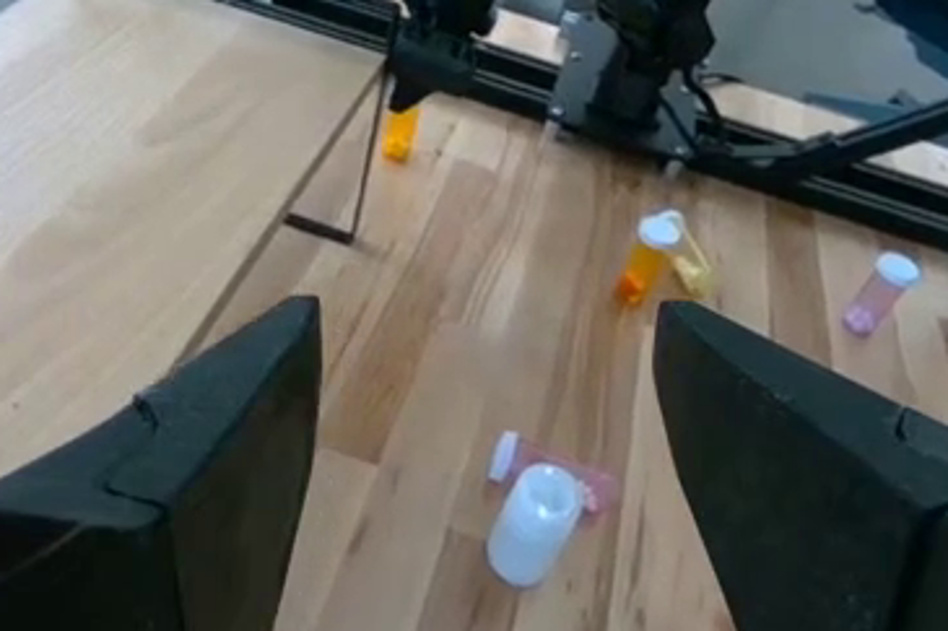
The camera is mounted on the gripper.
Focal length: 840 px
Pushing the pink bottle at pixel <894, 276> to the white bottle at pixel <536, 523> moves it, in depth from the camera, closer
If the robot picked up the pink bottle at pixel <894, 276>, it would carry it to the white bottle at pixel <536, 523> by moving it to the left in the frame.
Along the image's vertical axis, the pink bottle at pixel <894, 276> is displaced from the white bottle at pixel <536, 523> in this direction: up.
